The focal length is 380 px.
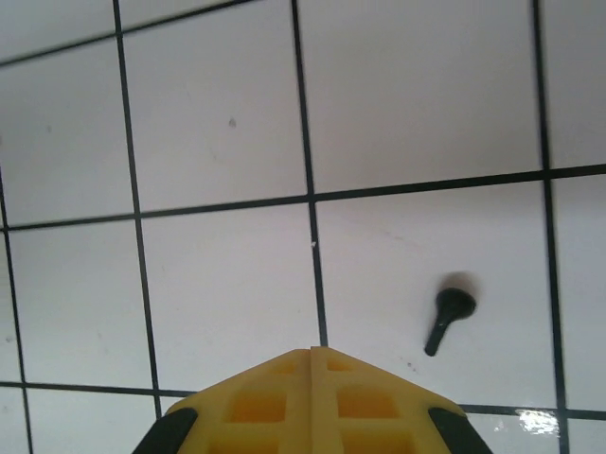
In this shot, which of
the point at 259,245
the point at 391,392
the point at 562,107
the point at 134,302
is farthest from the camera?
the point at 134,302

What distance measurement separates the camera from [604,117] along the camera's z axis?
14.5 centimetres

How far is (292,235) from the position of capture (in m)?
0.182

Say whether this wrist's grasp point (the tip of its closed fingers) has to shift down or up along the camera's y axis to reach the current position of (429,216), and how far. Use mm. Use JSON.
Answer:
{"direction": "up", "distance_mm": 41}

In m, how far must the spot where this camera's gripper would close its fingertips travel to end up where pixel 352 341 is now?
0.089

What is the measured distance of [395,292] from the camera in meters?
0.171

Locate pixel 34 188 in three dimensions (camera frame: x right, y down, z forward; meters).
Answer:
(-0.163, -0.026, 0.224)

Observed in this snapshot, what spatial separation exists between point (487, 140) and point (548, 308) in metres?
0.075

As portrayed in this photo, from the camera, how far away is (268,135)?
0.182 metres

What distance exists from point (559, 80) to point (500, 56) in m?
0.025

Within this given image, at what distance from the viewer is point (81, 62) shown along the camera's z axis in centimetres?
21.0

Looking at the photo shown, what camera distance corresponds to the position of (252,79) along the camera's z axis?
0.600ft

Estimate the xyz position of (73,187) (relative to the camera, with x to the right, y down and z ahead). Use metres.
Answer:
(-0.134, -0.025, 0.216)

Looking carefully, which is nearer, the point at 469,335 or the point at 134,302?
the point at 469,335

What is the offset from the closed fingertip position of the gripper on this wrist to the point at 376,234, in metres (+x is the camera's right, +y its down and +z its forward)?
(0.032, -0.033, 0.078)

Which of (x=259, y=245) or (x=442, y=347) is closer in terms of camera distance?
(x=442, y=347)

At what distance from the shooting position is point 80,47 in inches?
8.24

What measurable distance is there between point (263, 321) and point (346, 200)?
0.073 meters

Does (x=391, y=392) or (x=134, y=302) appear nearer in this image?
(x=391, y=392)

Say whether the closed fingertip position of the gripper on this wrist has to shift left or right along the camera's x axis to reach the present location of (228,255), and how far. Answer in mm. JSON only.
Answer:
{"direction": "left", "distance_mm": 40}

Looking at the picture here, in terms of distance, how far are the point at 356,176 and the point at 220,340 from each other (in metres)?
0.110

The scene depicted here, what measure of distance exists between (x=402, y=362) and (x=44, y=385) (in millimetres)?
220

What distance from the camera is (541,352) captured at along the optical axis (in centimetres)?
15.6

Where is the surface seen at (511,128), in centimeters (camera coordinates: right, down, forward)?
(8.7, -4.3, 15.4)

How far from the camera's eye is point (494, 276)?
15.9 cm

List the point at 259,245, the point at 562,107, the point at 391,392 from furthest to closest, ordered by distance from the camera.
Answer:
the point at 259,245 > the point at 562,107 > the point at 391,392

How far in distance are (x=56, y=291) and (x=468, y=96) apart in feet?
0.815
